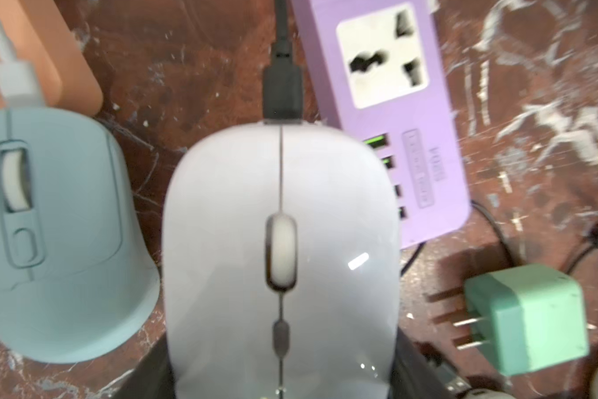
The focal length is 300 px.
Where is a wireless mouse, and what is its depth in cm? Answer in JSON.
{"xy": [24, 181], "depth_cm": 9.7}
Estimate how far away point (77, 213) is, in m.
0.102
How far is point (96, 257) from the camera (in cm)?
10.7
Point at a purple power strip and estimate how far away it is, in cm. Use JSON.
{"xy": [413, 120], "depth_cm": 12.9}
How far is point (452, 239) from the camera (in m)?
0.169
